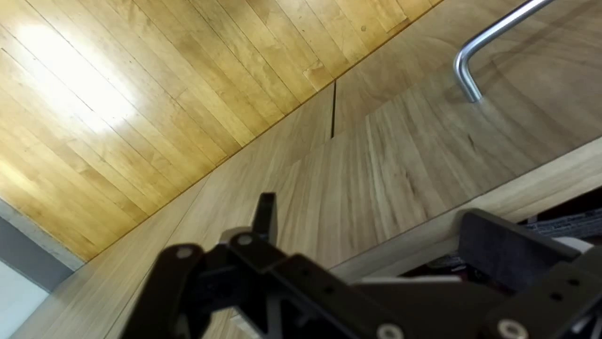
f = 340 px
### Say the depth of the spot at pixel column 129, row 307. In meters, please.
About 0.570 metres.

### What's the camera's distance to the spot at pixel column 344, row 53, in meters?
Depth: 0.885 metres.

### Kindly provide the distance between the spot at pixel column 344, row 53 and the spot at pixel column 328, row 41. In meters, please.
Best guess: 0.051 metres.

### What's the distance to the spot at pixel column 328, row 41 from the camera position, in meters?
Roughly 0.876 metres from the viewpoint.

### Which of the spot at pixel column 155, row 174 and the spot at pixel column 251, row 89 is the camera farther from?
It would be the spot at pixel column 155, row 174.

